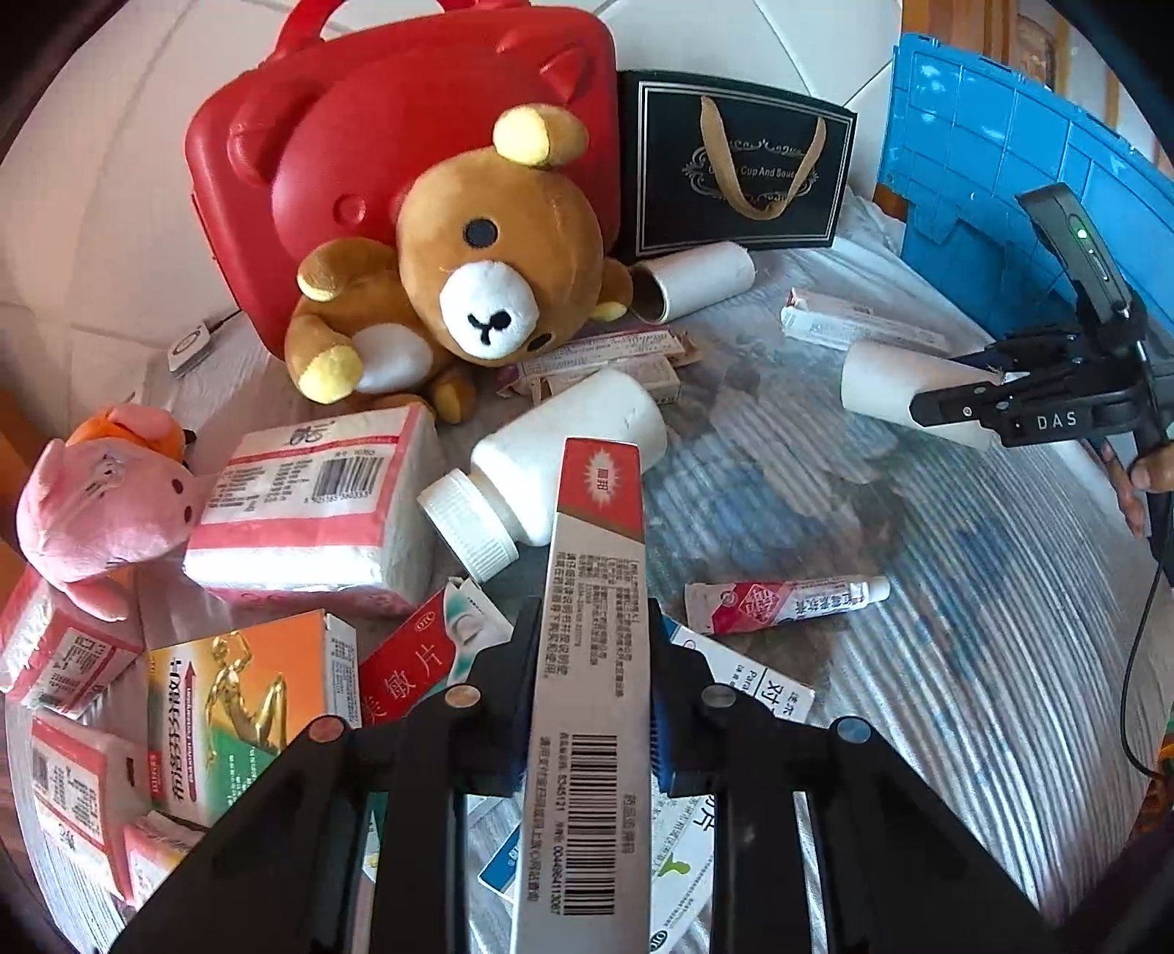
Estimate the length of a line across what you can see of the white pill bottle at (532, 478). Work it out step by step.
True size: about 9.9 cm
Opposite edges: (446, 541), (648, 394)
Apparent size = sqrt((648 - 446)^2 + (541 - 394)^2) = 250 px
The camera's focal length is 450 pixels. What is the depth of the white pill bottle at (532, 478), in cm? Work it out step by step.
Distance = focal length * true size / apparent size = 450 * 9.9 / 250 = 17.8 cm
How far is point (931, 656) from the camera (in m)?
0.157
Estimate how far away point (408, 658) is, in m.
0.151
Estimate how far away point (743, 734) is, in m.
0.065
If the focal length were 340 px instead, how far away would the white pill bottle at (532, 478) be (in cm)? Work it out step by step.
Distance = focal length * true size / apparent size = 340 * 9.9 / 250 = 13.5 cm
